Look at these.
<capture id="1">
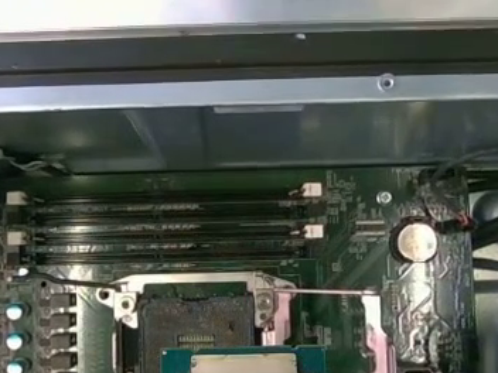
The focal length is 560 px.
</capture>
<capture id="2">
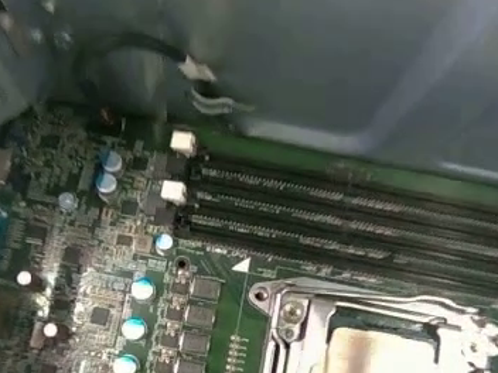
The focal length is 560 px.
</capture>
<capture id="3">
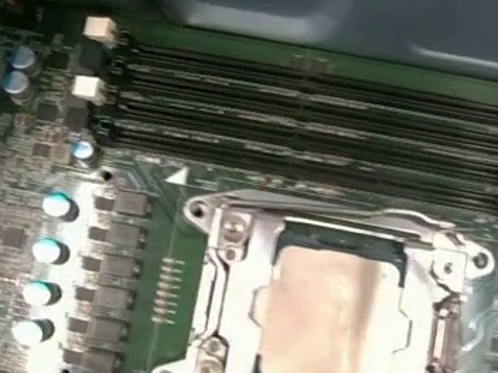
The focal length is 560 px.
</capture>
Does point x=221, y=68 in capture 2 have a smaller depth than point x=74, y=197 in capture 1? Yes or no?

Yes

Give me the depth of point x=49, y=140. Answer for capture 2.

226mm

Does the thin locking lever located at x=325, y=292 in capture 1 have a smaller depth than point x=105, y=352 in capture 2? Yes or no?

No

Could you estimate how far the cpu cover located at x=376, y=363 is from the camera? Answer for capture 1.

237mm

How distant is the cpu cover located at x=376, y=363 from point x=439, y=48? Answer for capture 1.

141mm

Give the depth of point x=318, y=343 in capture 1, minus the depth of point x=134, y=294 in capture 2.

81mm

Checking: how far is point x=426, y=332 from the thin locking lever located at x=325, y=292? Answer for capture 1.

57mm

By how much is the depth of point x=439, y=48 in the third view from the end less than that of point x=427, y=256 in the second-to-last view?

75mm

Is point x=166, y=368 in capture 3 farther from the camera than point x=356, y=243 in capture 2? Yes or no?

No

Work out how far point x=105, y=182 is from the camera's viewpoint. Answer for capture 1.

290mm

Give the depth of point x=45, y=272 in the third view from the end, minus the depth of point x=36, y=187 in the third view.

98mm

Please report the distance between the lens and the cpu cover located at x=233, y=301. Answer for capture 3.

176mm

